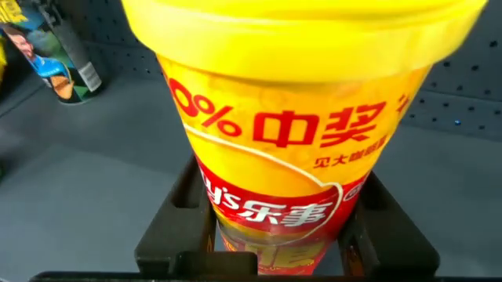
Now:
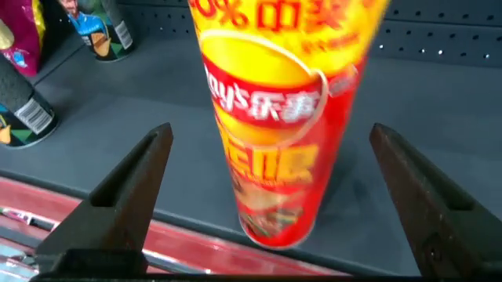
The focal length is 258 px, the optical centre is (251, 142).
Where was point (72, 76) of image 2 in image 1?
[28, 120]
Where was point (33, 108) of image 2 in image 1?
out of view
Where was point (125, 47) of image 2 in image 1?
[92, 89]
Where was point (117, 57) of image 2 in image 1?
[81, 100]
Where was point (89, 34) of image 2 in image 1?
[48, 77]
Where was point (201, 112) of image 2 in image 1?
[164, 178]
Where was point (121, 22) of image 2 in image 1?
[88, 64]
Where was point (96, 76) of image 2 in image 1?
[54, 121]
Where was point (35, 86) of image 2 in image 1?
out of view
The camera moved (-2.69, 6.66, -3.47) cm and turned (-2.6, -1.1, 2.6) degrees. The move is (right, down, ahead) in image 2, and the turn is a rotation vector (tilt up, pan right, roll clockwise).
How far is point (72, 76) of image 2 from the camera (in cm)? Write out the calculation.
In image 1: (28, 120)
Lens distortion: small
Corrected for the turn = (28, 120) rotated by (2.6, 1.1, -2.6) degrees = (35, 119)
Parallax in y = 119 − 76 = 43 px
Pixels from centre = 119 − 142 = -23 px
Depth = (focal length × move down − pixels from centre × move ahead) / parallax = (258 × 6.66 − (-23) × (-3.47)) / 43 = (1718.28 − 79.81) / 43 = 1638.47 / 43 = 38.1 cm
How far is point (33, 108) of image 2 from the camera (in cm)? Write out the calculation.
In image 1: out of view, so can't triangulate
Estimated depth ≈ 28.3 cm
